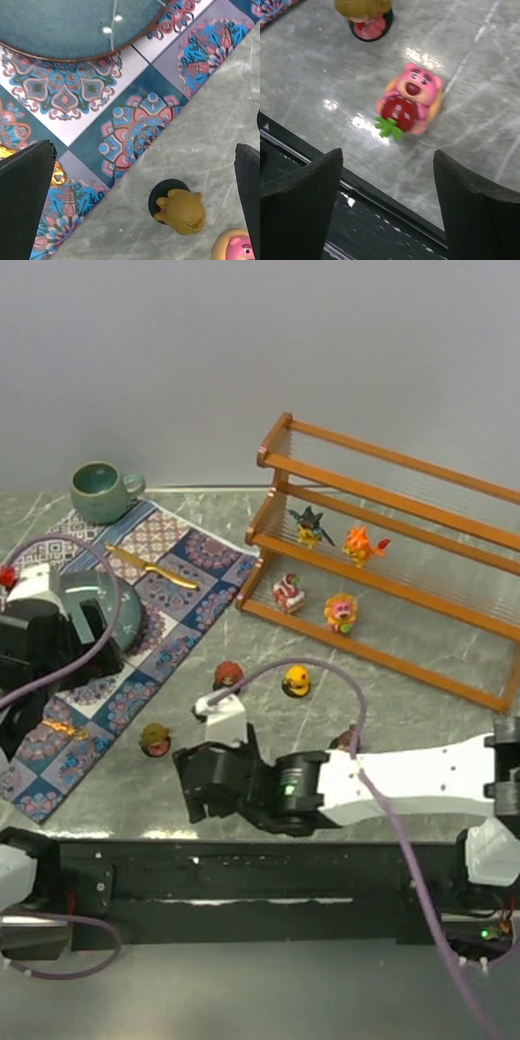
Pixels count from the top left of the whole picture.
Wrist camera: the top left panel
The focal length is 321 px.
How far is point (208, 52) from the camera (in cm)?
34.2
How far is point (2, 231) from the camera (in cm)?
10.0
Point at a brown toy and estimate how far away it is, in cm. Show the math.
Pixel: (181, 208)
Endpoints: (168, 225), (188, 188)
Size in pixels = sqrt((188 - 168)^2 + (225 - 188)^2) = 42 px
Physical size: about 3.9 cm
Distance from the camera = focal length * physical size / size in pixels = 321 * 3.9 / 42 = 29.8 cm
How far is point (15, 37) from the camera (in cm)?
27.4
